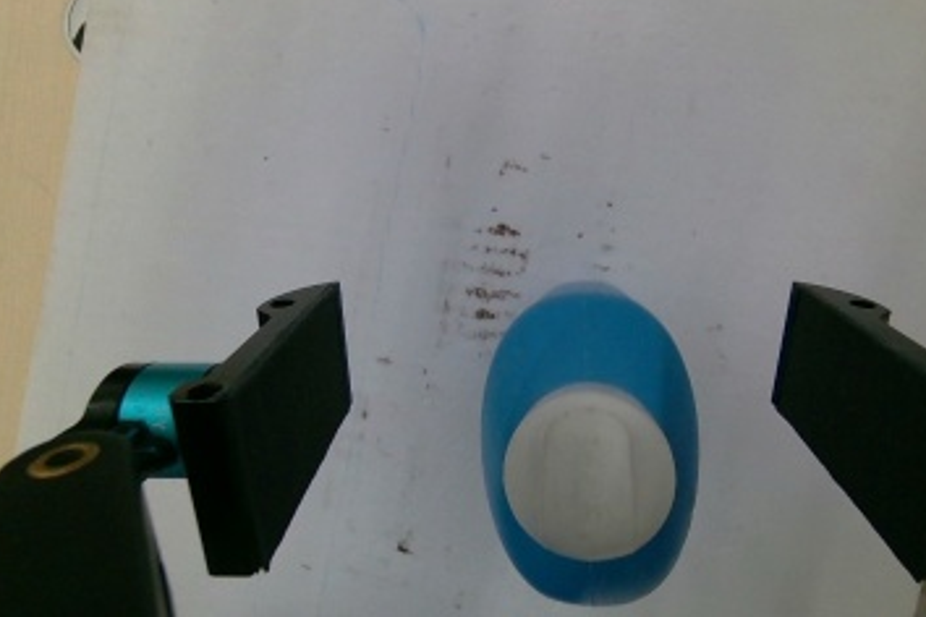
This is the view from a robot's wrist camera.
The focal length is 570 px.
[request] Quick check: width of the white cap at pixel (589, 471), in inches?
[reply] 1.2 inches
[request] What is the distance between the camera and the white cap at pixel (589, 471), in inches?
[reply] 4.0 inches
